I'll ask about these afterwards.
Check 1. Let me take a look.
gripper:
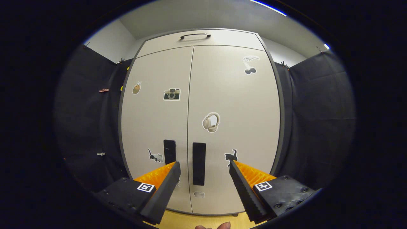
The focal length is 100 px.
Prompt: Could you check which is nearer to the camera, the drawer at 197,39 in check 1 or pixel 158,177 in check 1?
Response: pixel 158,177 in check 1

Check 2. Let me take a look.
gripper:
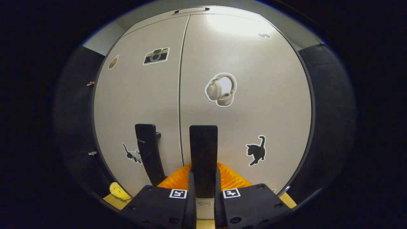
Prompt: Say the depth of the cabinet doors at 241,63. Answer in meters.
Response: 0.131 m

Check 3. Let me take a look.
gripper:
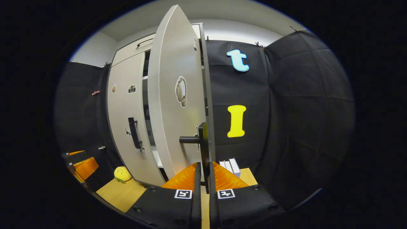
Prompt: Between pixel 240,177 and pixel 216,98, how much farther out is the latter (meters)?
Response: 0.110 m

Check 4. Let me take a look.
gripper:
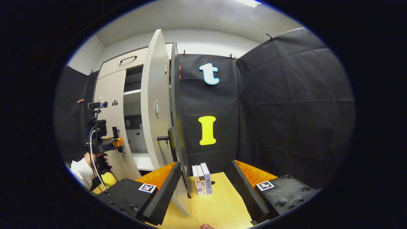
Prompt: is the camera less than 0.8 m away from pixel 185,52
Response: yes

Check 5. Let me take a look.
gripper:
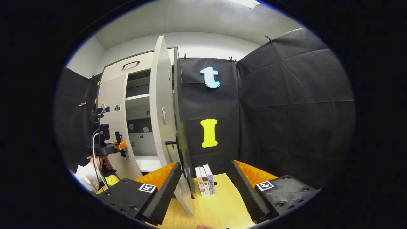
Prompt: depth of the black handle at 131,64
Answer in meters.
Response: 0.194 m

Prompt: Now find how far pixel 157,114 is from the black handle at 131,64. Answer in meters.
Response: 0.246 m

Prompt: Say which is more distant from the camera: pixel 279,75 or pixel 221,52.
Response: pixel 221,52

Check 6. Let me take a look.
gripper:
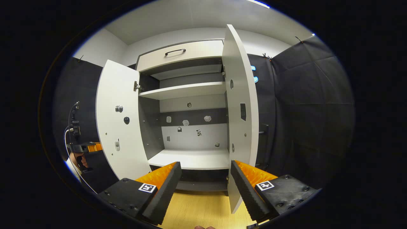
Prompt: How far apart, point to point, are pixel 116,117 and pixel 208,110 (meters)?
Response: 0.290 m

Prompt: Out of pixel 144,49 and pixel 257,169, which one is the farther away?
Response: pixel 144,49

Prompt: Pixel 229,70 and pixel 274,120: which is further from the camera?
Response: pixel 274,120

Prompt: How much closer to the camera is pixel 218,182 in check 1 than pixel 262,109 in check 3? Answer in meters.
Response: 0.178 m

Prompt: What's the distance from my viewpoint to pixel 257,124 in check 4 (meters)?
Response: 0.392 m

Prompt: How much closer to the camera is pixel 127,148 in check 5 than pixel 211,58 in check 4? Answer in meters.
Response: 0.312 m

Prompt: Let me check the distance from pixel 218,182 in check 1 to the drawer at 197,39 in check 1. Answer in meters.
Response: 0.556 m

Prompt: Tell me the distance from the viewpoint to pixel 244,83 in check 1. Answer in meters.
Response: 0.249 m

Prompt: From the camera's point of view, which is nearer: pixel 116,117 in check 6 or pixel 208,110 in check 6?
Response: pixel 116,117 in check 6

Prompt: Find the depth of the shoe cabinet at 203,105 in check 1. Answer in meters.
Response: 0.258 m

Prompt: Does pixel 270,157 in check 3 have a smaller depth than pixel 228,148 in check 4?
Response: yes

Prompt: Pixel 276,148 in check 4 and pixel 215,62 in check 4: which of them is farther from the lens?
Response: pixel 215,62 in check 4

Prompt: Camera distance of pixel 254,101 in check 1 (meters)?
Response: 0.243 m

